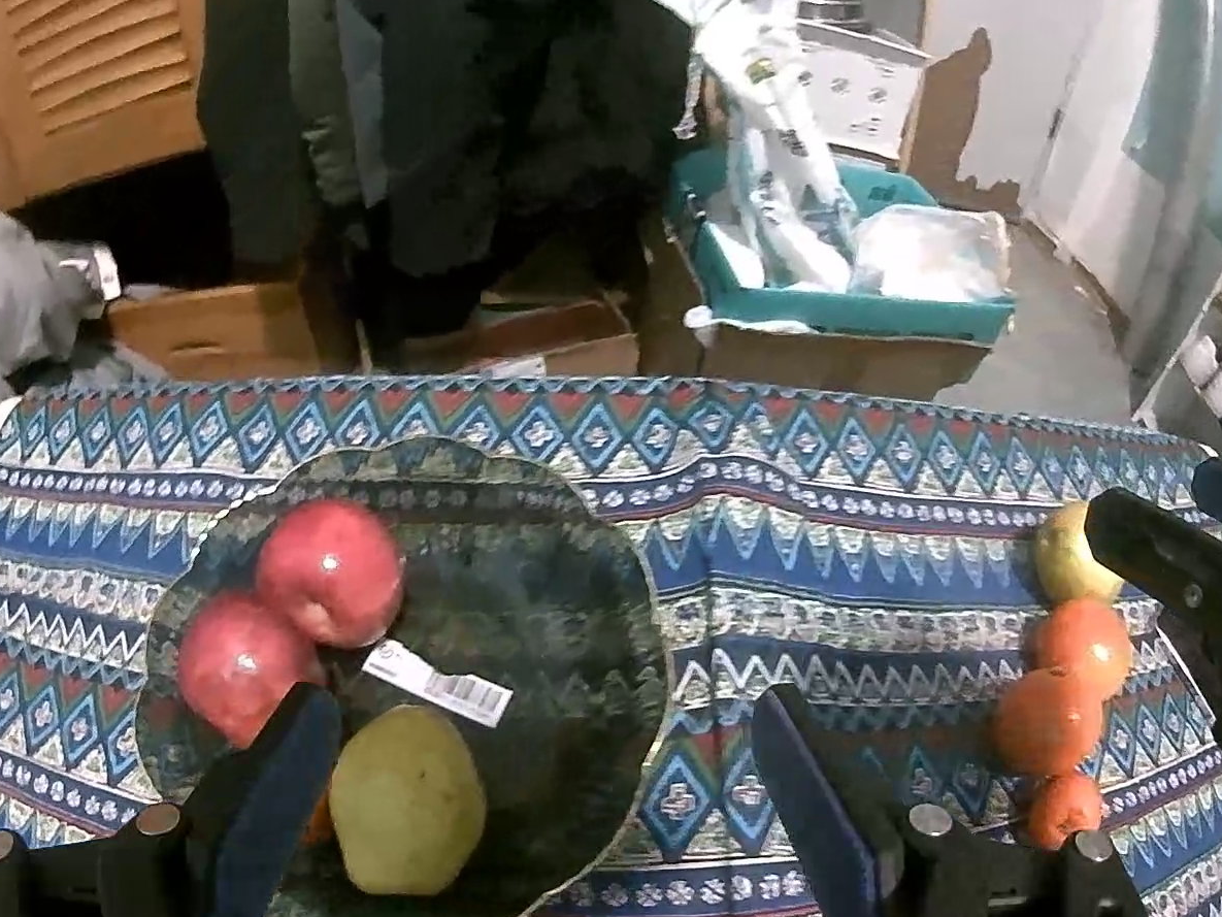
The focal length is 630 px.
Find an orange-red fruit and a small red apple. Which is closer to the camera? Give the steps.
Orange-red fruit: at (1048, 719), depth ≈ 22.2 cm
Small red apple: at (331, 565), depth ≈ 26.7 cm
Compare the depths: 22.2 < 26.7
Closer to the camera: orange-red fruit
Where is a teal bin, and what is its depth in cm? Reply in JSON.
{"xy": [698, 174], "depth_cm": 59.4}
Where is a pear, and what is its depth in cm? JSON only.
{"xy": [405, 794], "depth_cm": 20.9}
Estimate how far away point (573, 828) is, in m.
0.228
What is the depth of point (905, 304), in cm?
50.0
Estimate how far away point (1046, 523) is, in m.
0.302
